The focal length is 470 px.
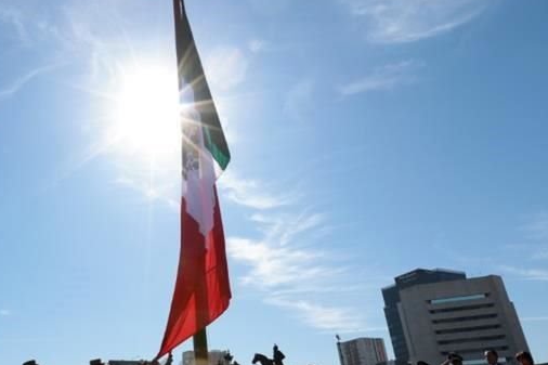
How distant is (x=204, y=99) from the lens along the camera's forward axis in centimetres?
968

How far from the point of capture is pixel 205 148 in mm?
9124

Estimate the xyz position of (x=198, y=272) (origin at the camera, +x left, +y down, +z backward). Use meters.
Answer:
(1.35, 1.56, -7.94)

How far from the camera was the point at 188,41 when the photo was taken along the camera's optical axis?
9.83 metres

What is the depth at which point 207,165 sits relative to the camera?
8.91 meters

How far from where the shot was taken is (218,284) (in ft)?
26.6

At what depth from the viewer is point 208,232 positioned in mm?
8309

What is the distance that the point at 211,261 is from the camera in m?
8.18

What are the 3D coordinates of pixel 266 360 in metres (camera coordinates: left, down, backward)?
(0.32, 5.35, -13.98)

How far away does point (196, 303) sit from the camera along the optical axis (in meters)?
7.71

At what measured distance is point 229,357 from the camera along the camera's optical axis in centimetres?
2452

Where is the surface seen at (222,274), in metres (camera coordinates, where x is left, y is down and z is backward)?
(0.96, 1.63, -8.15)
